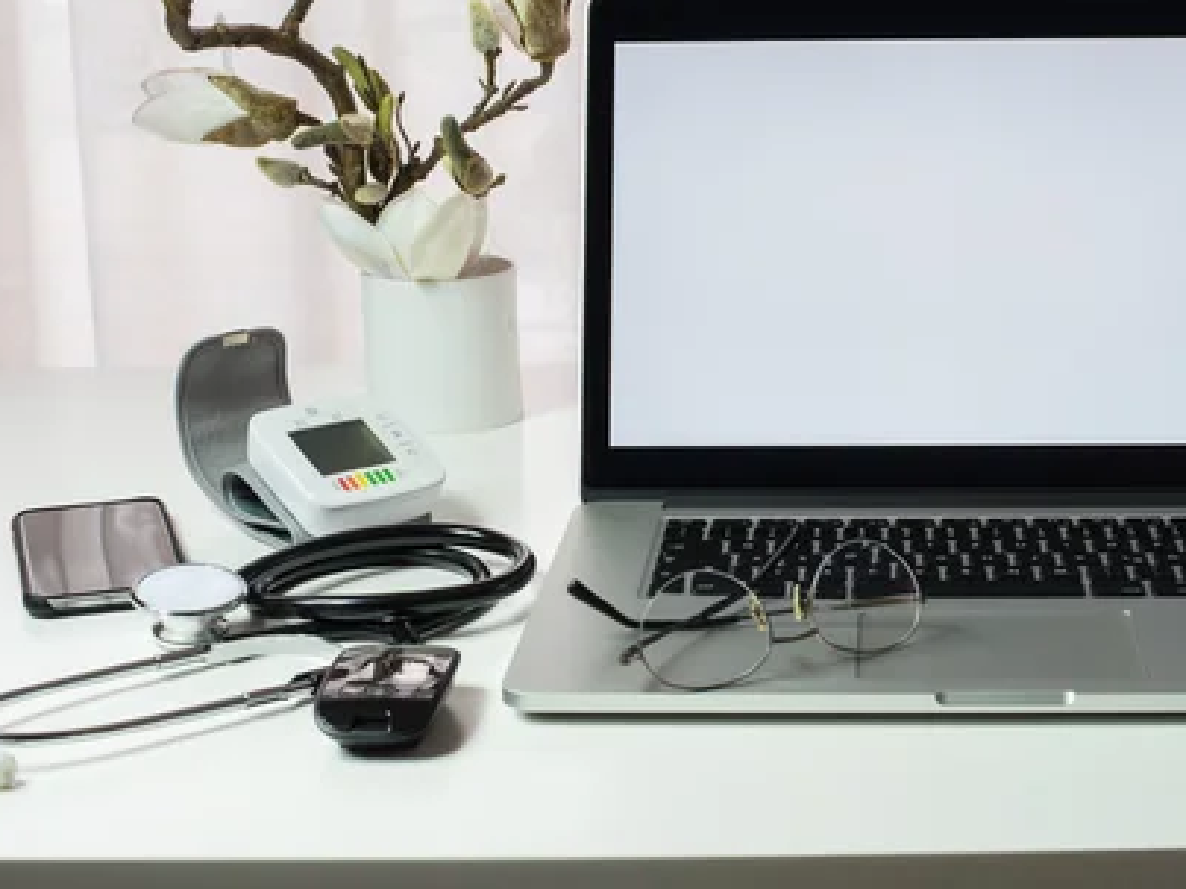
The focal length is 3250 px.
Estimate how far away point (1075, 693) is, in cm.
117.3
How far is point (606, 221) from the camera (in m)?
1.41
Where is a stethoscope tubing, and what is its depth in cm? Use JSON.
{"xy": [280, 629], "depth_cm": 126.5}
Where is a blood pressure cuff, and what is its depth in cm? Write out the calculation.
Location: (227, 421)
Endpoints: (221, 335), (250, 535)
Span in pixels = √((250 - 221)² + (535 - 335)²) = 202 px
Real span ≈ 9.0 cm
Distance from the camera = focal length × real span / span in pixels = 3250 × 9.0 / 202 = 144.8 cm
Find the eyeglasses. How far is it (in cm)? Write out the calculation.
Location: (747, 629)
Endpoints: (582, 602), (920, 591)
Span in pixels = √((920 - 582)² + (602 - 591)²) = 338 px
Real span ≈ 12.8 cm
Distance from the camera = focal length × real span / span in pixels = 3250 × 12.8 / 338 = 123.1 cm
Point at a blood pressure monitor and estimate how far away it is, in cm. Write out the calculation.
Location: (344, 465)
Endpoints: (248, 441), (441, 485)
Span in pixels = √((441 - 248)² + (485 - 441)²) = 198 px
Real span ≈ 8.4 cm
Distance from the camera = focal length × real span / span in pixels = 3250 × 8.4 / 198 = 137.9 cm
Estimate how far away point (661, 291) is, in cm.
140.4
